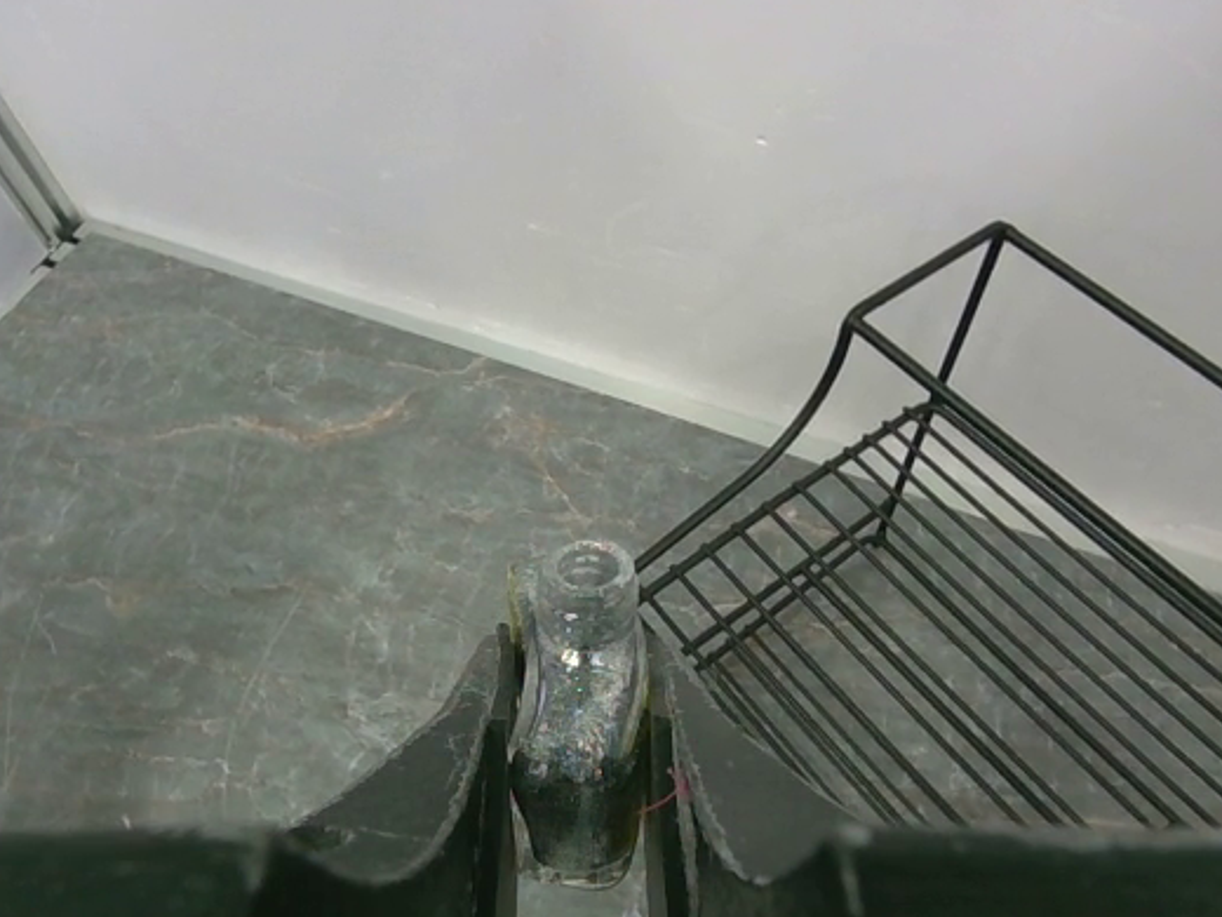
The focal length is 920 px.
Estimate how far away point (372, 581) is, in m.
0.568
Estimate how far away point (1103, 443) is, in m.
0.530
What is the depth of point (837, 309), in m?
0.534
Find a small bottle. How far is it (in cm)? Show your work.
Position in the image: (581, 732)
Edge pixels: (578, 544), (578, 885)
Apparent size = 885 - 544 = 341 px
Real size ~ 4.4 cm
Depth = focal length * real size / apparent size = 920 * 4.4 / 341 = 11.9 cm
